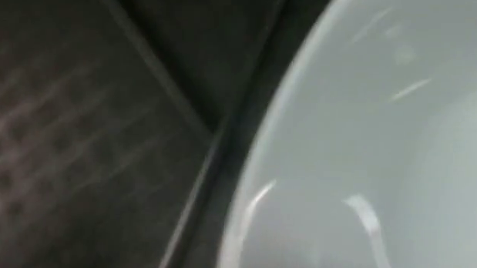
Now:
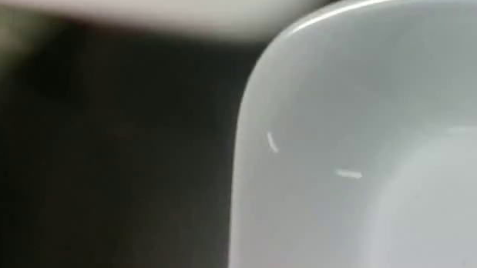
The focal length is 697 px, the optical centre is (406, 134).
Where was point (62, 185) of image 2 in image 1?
out of view
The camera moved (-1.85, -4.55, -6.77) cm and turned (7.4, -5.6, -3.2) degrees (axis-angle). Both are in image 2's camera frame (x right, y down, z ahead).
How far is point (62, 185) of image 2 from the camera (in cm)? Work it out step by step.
Match in image 1: out of view, so can't triangulate
Depth ~ 33.5 cm
